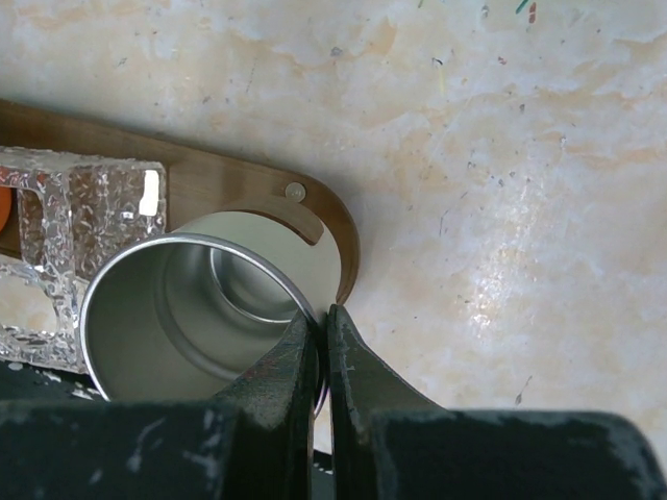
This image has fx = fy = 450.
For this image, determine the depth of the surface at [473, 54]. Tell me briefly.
251 mm from the camera.

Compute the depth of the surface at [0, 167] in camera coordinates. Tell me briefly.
It's roughly 194 mm from the lens.

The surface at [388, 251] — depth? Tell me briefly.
Maybe 285 mm.

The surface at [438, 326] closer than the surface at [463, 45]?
nope

